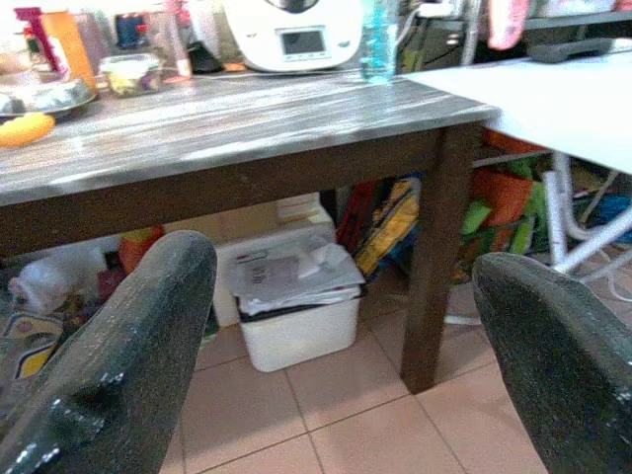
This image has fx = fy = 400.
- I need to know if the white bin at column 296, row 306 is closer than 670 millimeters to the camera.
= Nope
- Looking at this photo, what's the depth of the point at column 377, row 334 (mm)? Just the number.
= 1151
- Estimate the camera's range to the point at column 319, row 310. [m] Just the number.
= 0.99
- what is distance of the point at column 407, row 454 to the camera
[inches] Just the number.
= 34
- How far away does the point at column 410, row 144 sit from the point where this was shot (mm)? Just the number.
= 615
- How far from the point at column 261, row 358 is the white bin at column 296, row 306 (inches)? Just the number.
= 8
